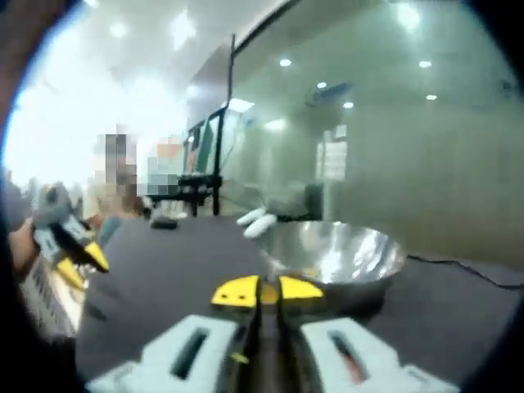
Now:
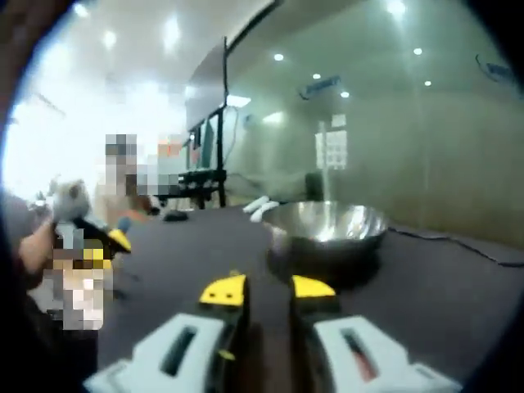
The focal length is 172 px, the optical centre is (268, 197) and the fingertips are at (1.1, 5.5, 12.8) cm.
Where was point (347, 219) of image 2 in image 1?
[355, 244]
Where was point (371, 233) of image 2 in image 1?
[383, 264]
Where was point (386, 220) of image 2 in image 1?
[402, 252]
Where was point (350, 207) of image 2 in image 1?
[359, 232]
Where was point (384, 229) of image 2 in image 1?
[399, 261]
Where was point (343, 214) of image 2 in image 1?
[351, 238]
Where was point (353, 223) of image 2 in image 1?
[362, 250]
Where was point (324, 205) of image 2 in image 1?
[331, 226]
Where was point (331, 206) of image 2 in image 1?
[338, 228]
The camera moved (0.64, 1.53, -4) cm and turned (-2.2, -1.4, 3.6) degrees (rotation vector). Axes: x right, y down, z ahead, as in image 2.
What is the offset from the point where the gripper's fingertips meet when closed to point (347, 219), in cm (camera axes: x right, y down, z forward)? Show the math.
Same point in image 1: (355, 244)
Lens distortion: too large to triangulate
Depth ≈ 31.2 cm
Right of the camera ≈ 15.4 cm
Down from the camera ≈ 4.1 cm
Offset = (right, down, depth) - fingertips = (15.4, 4.1, 31.2) - (1.1, 5.5, 12.8) = (14.3, -1.4, 18.4) cm
If I closed now, would that point be between the fingertips? no
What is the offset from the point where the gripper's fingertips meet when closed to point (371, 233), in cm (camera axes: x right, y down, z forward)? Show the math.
Same point in image 1: (383, 264)
Lens distortion: too large to triangulate
Depth ≈ 24.2 cm
Right of the camera ≈ 16.7 cm
Down from the camera ≈ 5.9 cm
Offset = (right, down, depth) - fingertips = (16.7, 5.9, 24.2) - (1.1, 5.5, 12.8) = (15.6, 0.4, 11.4) cm
If I closed now, would that point be between the fingertips? no
